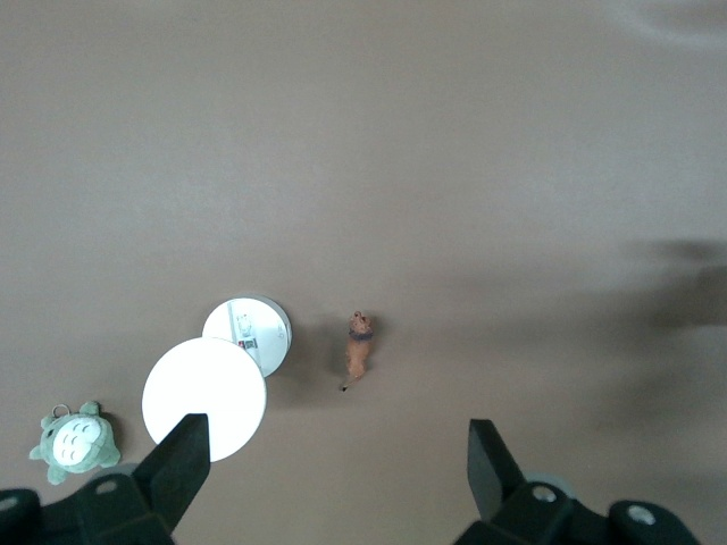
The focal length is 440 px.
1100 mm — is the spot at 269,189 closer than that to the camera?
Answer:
Yes
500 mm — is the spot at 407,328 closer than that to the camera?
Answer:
No
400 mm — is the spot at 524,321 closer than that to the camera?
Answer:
No
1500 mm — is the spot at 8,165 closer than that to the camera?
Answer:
Yes
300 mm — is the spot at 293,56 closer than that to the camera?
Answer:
No
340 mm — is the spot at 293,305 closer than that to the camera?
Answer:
No
